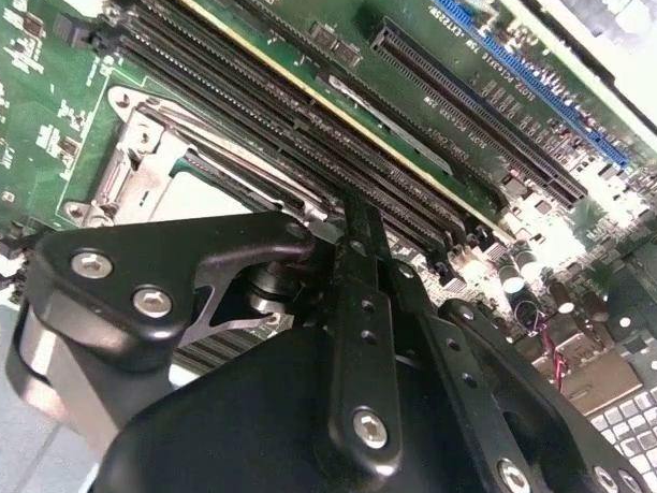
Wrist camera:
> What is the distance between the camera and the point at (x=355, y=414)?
About 6.5 cm.
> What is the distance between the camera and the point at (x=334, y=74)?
About 13.0 cm.
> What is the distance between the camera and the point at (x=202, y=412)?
About 6.2 cm.
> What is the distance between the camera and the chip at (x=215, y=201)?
About 16.0 cm.
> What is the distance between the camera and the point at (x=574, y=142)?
About 14.8 cm.
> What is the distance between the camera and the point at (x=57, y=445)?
About 17.5 cm.
